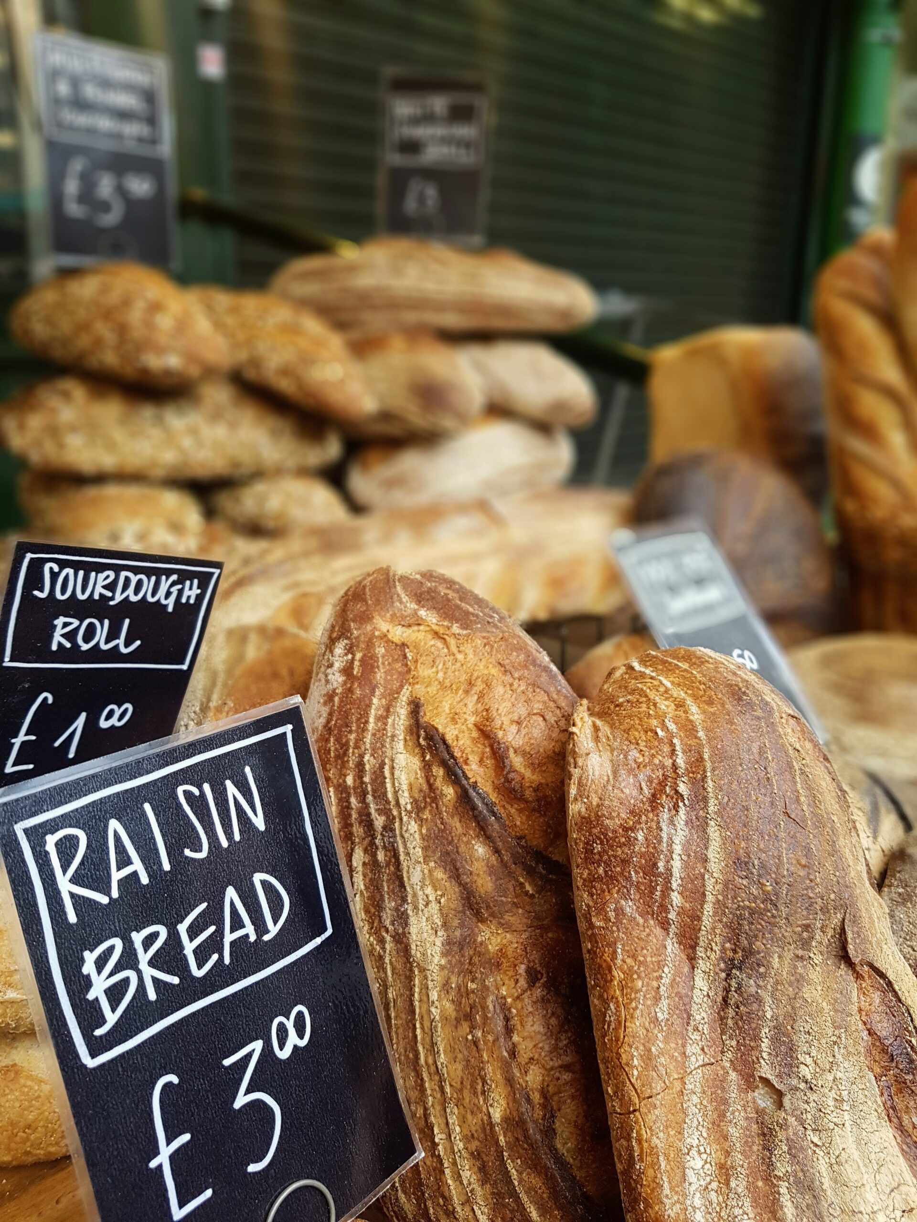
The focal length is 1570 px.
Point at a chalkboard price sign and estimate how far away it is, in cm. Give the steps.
Position in the image: (107, 151)
Edge pixels: (87, 38), (121, 258)
Size in the image = √((121 - 87)² + (258 - 38)²) = 223 px
True size ≈ 19.5 cm
Depth = focal length · true size / size in the image = 1570 · 19.5 / 223 = 137.3 cm
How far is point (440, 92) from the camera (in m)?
1.498
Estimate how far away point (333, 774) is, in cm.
70.0
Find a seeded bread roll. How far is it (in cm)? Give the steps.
Position in the image: (437, 289)
Edge pixels: (273, 279), (596, 301)
Size in the image = √((596 - 273)² + (301 - 279)²) = 324 px
True size ≈ 29.3 cm
Depth = focal length · true size / size in the image = 1570 · 29.3 / 324 = 142.0 cm
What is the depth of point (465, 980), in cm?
69.0
